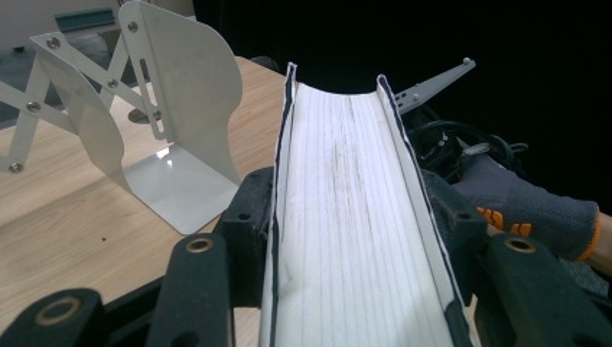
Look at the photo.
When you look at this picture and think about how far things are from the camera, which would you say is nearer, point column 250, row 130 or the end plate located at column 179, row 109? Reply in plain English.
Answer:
The end plate located at column 179, row 109, it seems.
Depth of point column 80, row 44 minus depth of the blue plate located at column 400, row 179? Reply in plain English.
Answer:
I can't find the blue plate in this picture.
